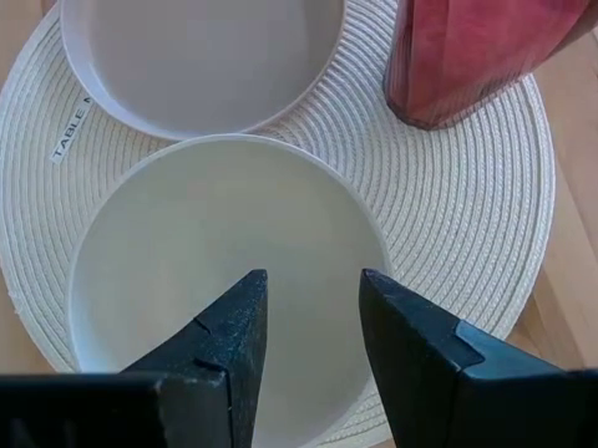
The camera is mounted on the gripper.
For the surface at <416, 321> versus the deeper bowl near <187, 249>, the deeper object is the deeper bowl near <187, 249>.
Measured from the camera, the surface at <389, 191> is 26.0 cm away.
